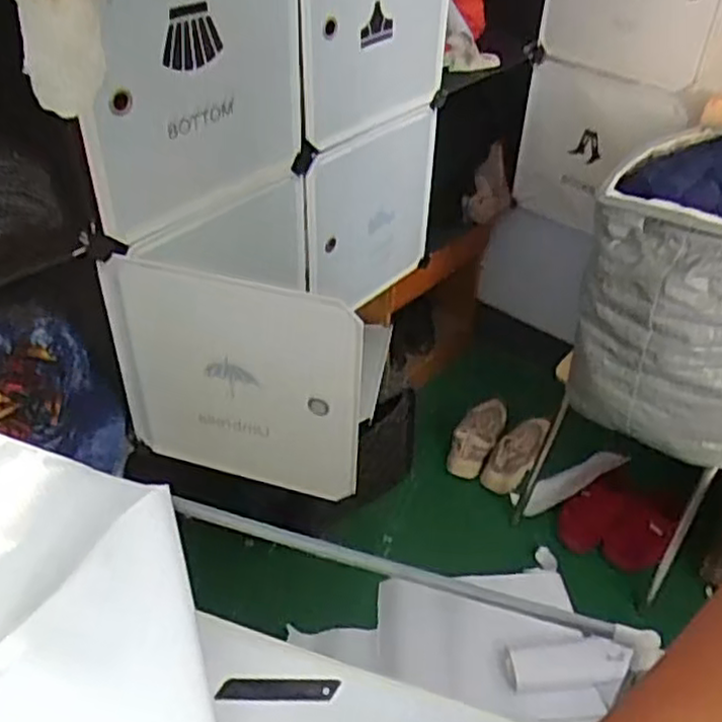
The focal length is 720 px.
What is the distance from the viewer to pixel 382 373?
1.745 metres

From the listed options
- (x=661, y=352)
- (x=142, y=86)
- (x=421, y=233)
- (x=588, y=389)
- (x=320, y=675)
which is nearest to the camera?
(x=320, y=675)

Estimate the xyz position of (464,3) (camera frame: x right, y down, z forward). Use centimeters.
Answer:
(23.6, -81.5, 162.1)

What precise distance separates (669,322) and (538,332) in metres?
0.914

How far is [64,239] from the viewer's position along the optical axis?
0.917 m

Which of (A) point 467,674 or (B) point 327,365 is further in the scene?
(A) point 467,674

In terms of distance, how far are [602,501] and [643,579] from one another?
18.5cm

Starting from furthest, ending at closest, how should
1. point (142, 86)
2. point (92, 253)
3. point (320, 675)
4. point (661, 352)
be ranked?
point (661, 352), point (92, 253), point (142, 86), point (320, 675)

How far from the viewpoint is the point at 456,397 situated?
2139mm

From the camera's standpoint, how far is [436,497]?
1722mm

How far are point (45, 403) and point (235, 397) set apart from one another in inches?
12.67

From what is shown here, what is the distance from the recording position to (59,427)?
1103 millimetres

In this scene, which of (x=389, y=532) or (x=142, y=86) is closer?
(x=142, y=86)

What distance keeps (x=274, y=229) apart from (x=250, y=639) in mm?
706

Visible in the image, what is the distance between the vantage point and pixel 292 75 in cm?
105.8

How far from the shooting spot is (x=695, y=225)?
1.072 m

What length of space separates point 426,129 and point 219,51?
1.723 feet

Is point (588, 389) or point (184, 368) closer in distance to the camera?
point (184, 368)

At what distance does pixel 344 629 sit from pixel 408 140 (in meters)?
0.961

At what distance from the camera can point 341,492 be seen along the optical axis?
1.052 meters

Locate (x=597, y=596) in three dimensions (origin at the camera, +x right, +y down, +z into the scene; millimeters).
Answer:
(521, 517, 1573)

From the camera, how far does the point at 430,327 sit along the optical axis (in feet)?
6.446

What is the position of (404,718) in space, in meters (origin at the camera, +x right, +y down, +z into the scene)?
(0.037, 0.299, 0.607)
